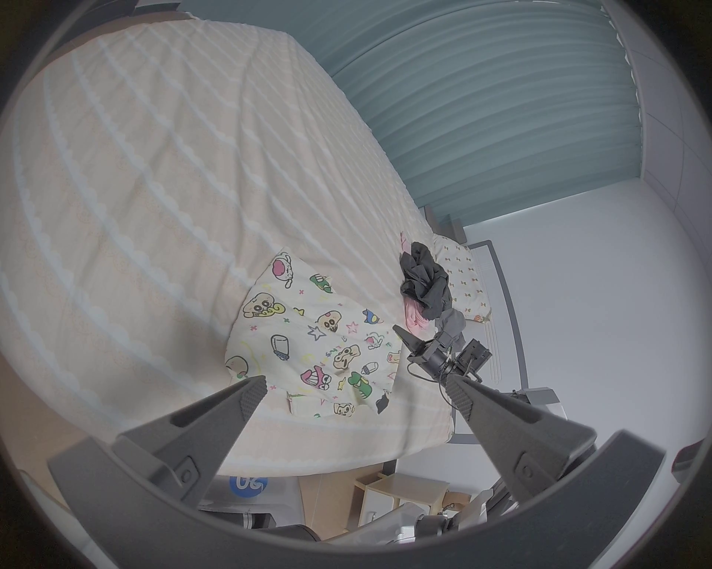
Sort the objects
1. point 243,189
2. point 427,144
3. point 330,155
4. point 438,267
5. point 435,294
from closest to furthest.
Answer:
point 243,189
point 330,155
point 435,294
point 438,267
point 427,144

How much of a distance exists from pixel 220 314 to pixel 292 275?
117 millimetres

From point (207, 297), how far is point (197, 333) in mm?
45

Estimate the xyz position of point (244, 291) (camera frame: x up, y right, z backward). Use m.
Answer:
(-0.010, -0.152, -0.242)

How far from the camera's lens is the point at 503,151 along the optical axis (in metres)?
1.042

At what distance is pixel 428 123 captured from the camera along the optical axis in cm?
105.4

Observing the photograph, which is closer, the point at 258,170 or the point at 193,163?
the point at 193,163

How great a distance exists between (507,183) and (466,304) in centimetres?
115.9

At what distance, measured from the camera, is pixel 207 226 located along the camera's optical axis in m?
0.214

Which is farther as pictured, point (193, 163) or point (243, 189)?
point (243, 189)

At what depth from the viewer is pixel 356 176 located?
2.048 ft

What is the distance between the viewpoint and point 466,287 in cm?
118.2

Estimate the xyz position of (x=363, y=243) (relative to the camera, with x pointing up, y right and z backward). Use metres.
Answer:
(0.116, 0.024, -0.540)

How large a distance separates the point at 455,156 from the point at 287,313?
1.641 meters

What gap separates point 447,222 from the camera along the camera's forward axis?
1714 mm

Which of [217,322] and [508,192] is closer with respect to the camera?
[217,322]

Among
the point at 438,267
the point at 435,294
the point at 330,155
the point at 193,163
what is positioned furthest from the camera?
the point at 438,267

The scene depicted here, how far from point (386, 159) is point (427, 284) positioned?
807 millimetres

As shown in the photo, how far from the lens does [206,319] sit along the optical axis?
0.629 ft

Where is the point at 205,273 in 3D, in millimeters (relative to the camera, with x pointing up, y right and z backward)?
(14, -188, -204)

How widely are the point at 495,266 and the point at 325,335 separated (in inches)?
60.55

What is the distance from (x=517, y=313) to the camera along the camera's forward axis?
1.012 m

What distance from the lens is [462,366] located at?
0.356 meters
